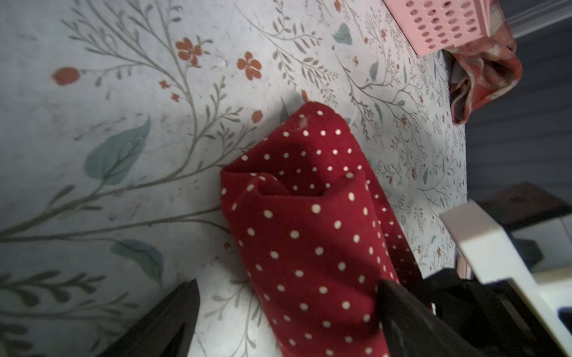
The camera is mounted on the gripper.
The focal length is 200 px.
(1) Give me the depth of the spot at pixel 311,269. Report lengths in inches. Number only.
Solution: 3.4
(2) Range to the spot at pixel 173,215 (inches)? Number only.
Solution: 3.7
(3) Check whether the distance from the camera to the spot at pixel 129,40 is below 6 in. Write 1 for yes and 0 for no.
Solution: 1
